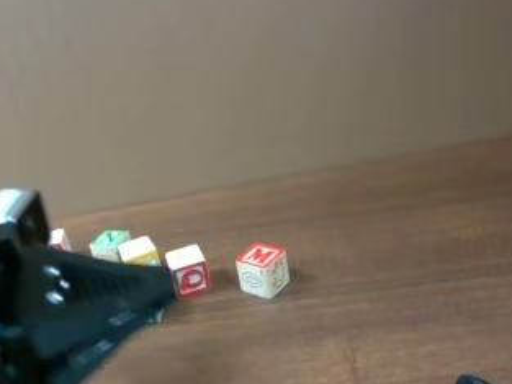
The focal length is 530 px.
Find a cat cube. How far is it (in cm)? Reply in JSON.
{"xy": [264, 273], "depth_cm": 42.0}
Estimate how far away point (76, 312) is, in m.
0.245
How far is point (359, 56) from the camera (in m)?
0.572
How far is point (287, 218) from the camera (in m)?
0.539
